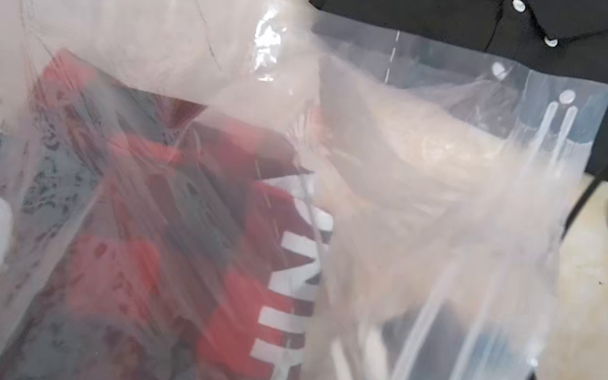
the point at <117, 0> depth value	324 millimetres
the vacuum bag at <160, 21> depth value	320 millimetres
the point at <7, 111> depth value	287 millimetres
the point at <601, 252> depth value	266 millimetres
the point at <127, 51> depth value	309 millimetres
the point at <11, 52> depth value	304 millimetres
